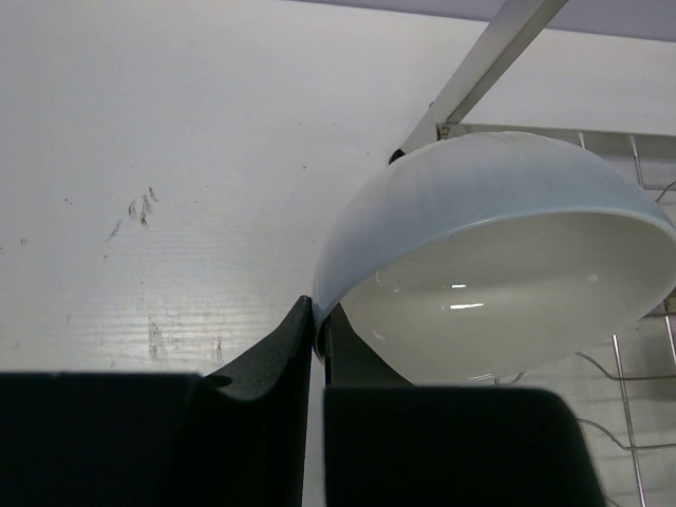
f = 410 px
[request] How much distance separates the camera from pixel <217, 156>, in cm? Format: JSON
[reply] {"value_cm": 28.2}
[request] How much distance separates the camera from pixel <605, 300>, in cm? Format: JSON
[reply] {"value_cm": 15.6}
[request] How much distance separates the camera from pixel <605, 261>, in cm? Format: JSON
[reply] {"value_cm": 15.0}
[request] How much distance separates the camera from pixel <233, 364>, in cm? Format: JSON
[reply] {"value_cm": 8.8}
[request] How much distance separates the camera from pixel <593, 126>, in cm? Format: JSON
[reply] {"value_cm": 34.1}
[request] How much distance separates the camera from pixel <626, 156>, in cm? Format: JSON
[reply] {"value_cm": 28.5}
